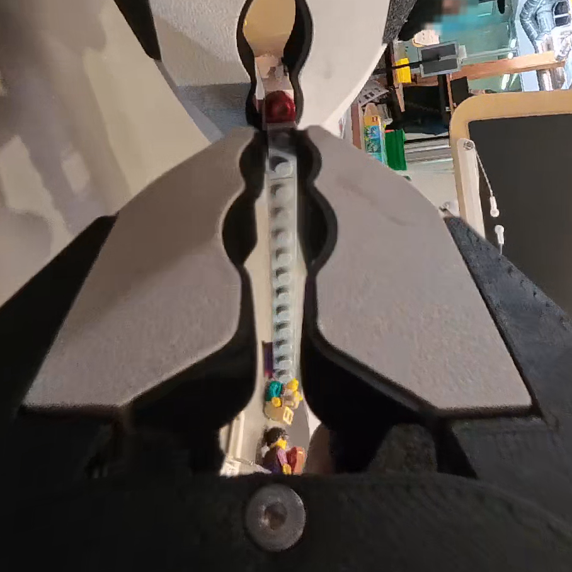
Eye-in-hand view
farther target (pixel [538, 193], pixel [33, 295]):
Pixel [538, 193].
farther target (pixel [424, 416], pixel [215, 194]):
Pixel [215, 194].
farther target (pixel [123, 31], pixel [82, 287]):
Pixel [123, 31].
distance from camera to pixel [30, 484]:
2.5 inches.
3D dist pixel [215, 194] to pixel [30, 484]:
2.2 inches.
